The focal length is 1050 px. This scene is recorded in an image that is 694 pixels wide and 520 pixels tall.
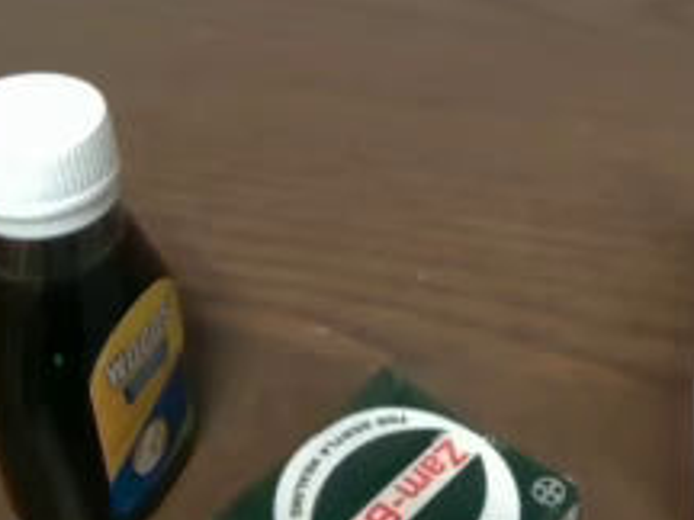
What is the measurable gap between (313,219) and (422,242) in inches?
1.54

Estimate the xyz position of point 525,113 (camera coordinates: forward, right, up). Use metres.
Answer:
(0.415, 0.073, 0.059)

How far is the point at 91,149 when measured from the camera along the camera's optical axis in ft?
0.704

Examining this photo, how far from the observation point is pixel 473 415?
0.298 meters

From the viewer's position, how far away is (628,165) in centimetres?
38.9

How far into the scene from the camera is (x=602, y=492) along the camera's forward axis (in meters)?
0.275

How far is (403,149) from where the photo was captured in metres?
0.399

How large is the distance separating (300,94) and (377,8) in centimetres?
8.2

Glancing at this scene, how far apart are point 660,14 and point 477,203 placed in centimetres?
17.9

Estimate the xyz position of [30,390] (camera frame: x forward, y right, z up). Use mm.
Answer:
(235, -65, -27)

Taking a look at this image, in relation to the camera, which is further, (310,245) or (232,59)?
(232,59)

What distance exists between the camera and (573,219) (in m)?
0.363

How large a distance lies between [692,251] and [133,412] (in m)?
0.196

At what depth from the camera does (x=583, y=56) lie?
0.451 m

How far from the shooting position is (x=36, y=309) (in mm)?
225

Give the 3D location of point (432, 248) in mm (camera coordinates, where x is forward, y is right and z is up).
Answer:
(353, 30, 4)

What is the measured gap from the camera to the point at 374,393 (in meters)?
0.271

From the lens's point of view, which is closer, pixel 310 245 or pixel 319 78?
pixel 310 245

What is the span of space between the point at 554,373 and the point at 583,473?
0.037m

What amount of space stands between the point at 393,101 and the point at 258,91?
5.4 centimetres
